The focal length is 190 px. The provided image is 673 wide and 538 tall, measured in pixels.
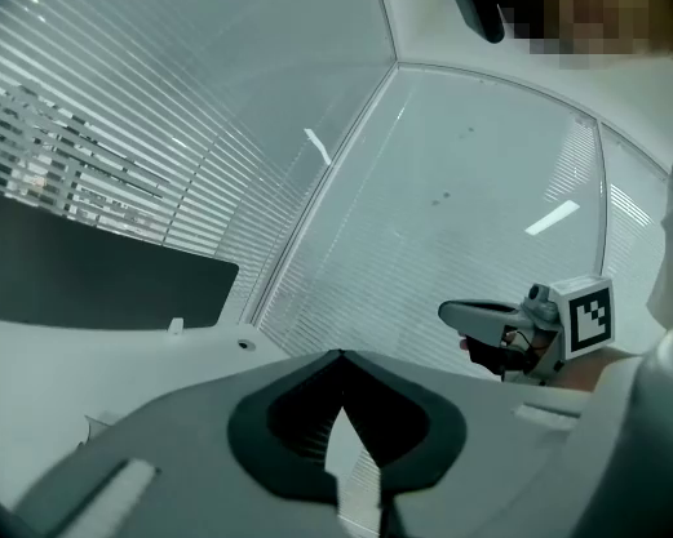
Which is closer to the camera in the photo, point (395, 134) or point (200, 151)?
point (200, 151)

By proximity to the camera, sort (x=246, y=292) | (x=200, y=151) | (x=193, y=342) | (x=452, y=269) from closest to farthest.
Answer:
(x=200, y=151) < (x=193, y=342) < (x=452, y=269) < (x=246, y=292)

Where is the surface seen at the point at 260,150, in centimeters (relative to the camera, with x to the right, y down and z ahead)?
(-22.8, -34.8, 50.0)

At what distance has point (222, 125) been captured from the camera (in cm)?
37.8

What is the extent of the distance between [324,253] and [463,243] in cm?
50.2

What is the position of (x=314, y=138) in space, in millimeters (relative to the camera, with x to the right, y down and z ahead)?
(-85, -485, 639)

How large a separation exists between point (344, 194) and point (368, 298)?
431mm

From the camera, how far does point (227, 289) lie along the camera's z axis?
23.20 inches

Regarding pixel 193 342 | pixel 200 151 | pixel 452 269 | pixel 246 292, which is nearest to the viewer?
pixel 200 151

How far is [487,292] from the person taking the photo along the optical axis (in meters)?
0.528

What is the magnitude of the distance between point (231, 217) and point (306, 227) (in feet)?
1.076

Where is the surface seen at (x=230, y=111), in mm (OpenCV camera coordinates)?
(-270, -390, 371)

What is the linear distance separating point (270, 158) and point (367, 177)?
38.7 cm

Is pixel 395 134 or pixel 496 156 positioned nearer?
pixel 496 156

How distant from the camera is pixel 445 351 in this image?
550 mm

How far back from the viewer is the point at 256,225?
0.621 metres

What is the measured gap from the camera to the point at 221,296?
1.892 ft

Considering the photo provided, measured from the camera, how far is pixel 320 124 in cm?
62.7

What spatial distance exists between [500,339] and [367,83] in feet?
3.588

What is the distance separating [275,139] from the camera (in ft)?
1.708

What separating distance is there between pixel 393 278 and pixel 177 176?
680 mm

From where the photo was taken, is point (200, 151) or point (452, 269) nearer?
point (200, 151)

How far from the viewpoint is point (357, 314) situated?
675mm
